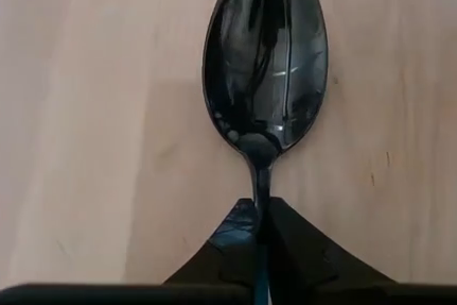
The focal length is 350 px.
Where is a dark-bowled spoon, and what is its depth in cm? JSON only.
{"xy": [265, 58], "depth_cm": 10.9}
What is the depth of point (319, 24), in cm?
10.9
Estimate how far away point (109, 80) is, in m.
0.135
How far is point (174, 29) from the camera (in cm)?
13.5
